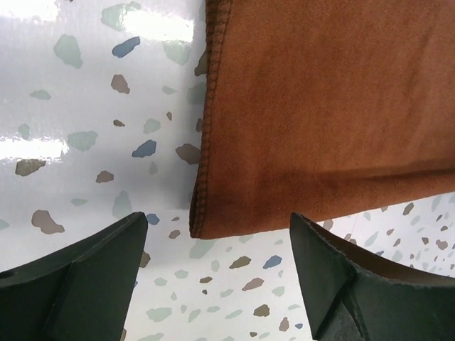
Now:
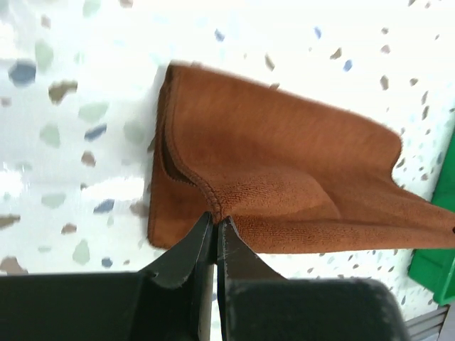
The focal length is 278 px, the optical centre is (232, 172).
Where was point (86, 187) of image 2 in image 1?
[120, 124]
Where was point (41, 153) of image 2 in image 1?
[60, 76]
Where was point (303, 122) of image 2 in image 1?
[403, 31]
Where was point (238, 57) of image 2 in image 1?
out of view
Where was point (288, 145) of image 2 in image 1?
[381, 66]
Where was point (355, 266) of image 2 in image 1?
[445, 228]
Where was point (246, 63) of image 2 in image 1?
out of view
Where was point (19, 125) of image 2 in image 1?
[25, 34]
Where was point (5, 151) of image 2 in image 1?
[13, 73]
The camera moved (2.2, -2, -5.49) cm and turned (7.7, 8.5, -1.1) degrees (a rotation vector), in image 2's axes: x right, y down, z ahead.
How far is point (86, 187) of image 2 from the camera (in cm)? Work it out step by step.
Same point in image 1: (120, 124)
Lens distortion: small
Corrected for the turn = (120, 124) rotated by (-7.7, -8.5, 1.1) degrees = (71, 157)
Shift in y = 157 - 187 = -30 px
Pixels from centre = 157 - 172 = -15 px
Depth = (focal length · move down - pixels from centre · move ahead) / shift = (278 · (-2) - (-15) · (-5.49)) / (-30) = (-556 - 82.35) / (-30) = -638.35 / (-30) = 21.3 cm
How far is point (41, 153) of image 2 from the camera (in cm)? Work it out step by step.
Same point in image 1: (60, 76)
Lens distortion: small
Corrected for the turn = (60, 76) rotated by (-7.7, -8.5, 1.1) degrees = (7, 104)
Shift in y = 104 - 153 = -49 px
Pixels from centre = 104 - 172 = -68 px
Depth = (focal length · move down - pixels from centre · move ahead) / shift = (278 · (-2) - (-68) · (-5.49)) / (-49) = (-556 - 373.32) / (-49) = -929.32 / (-49) = 19.0 cm
